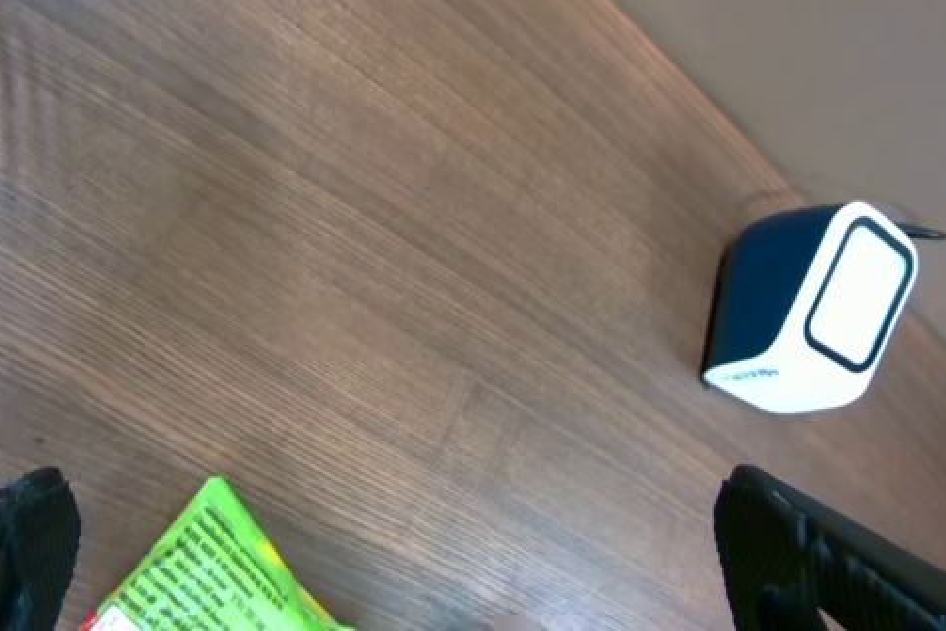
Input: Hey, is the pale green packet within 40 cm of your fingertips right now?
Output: yes
